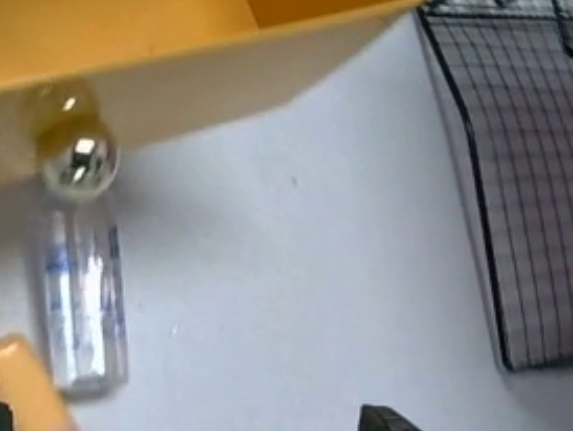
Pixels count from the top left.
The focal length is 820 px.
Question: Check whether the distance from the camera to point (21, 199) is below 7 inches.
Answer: No

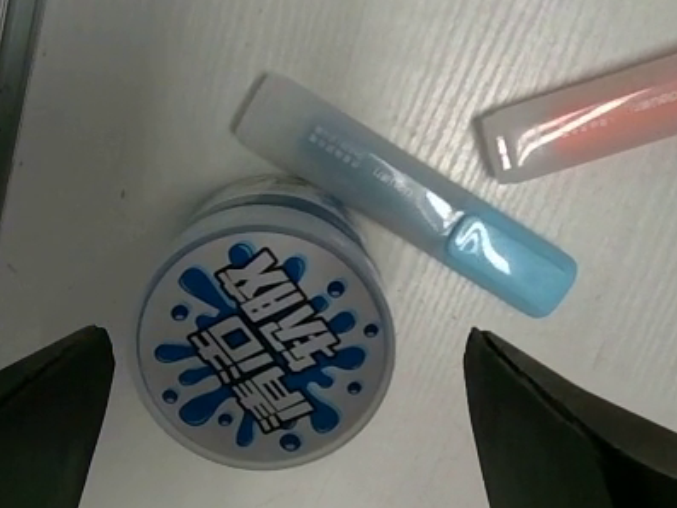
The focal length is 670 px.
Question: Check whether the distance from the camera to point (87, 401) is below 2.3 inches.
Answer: No

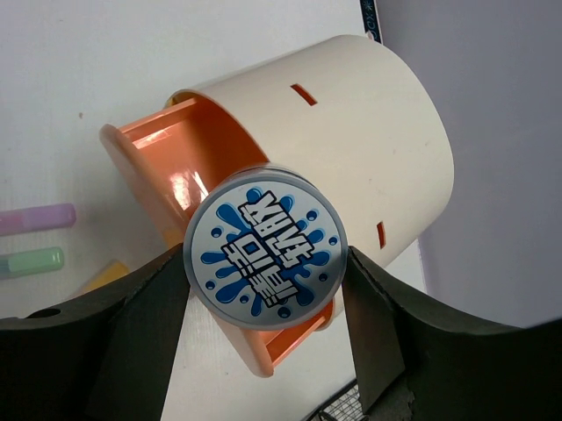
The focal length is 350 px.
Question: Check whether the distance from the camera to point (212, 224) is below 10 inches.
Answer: Yes

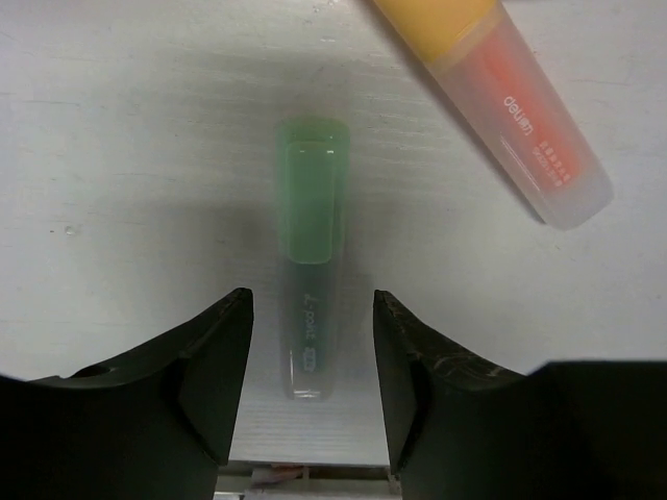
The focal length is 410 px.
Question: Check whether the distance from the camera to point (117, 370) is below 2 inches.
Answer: No

